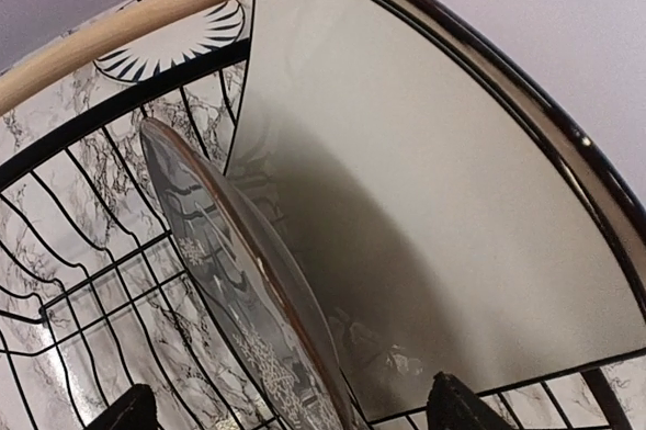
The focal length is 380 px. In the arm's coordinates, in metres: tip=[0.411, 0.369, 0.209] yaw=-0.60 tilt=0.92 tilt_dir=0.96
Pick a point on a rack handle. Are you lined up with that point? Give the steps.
Rack handle: at (137, 20)
Going straight down, the gripper lands at: (282, 396)
Gap right in the image ≈ -0.075 m
Gap up in the image ≈ 0.166 m
Image right, in the arm's axes = (cos(yaw), sin(yaw)) = (cos(-0.60), sin(-0.60)) = (0.825, -0.565)
Image up, in the arm's axes = (-sin(yaw), cos(yaw)) = (0.565, 0.825)
Move = gap right × image right + gap up × image up = -0.075 × (0.825, -0.565) + 0.166 × (0.565, 0.825) = (0.032, 0.179) m
New position = tip + move = (0.411, 0.369) + (0.032, 0.179) = (0.443, 0.548) m
Distance to move = √(0.032² + 0.179²) = 0.182 m
Lined up (within 0.02 m)? 0.182 ≥ 0.02, so no
